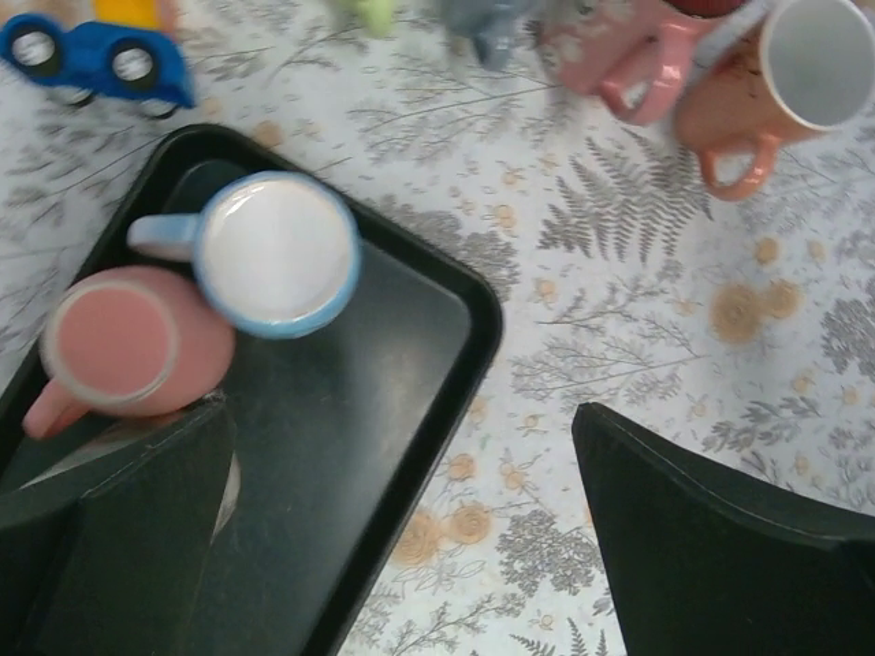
**For reaching the salmon mug @ (777, 112), does the pink mug @ (137, 342) go up or down in the picture?**
Up.

**Which way, left or right, should the pink mug @ (137, 342) be dragged across the image to reach the salmon mug @ (777, 112)?**
Right.

**Determine whether the gripper lies to the right or left of the black tray @ (350, 397) in image coordinates.**
Right.

**Looking at the pink mug @ (137, 342), would the black tray @ (350, 397) have to come closer to the camera or go farther from it to end up there?**
Closer.

